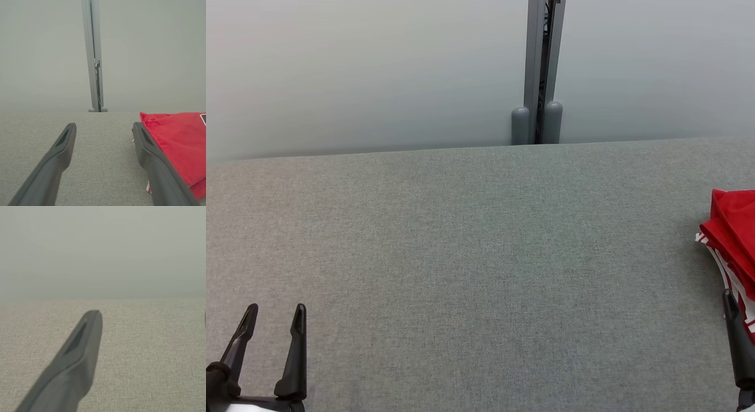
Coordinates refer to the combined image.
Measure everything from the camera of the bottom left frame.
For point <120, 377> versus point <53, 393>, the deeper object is point <120, 377>.
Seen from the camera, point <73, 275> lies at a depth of 80.2 cm.
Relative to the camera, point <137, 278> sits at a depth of 78.6 cm.
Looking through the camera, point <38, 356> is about 36.1 cm away.
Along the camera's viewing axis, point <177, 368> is 30.5 cm out.
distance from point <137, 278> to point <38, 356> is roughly 48.6 cm
